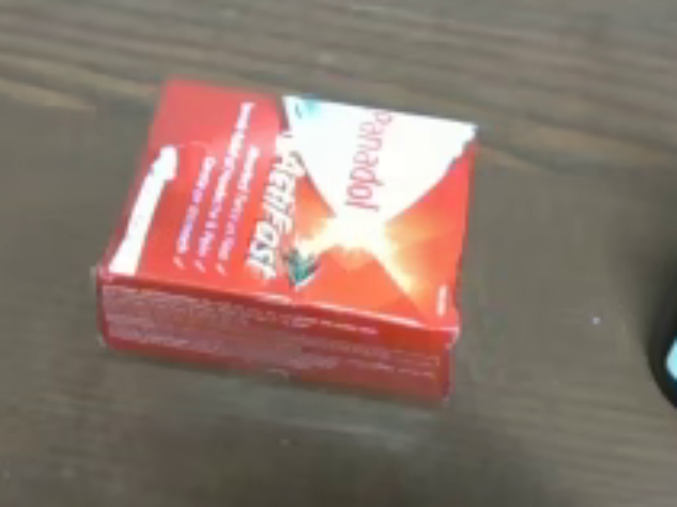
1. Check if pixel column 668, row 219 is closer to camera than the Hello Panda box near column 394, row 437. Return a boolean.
There isn't a Hello Panda box in this view.
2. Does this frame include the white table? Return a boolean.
False
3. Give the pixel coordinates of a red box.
column 287, row 239
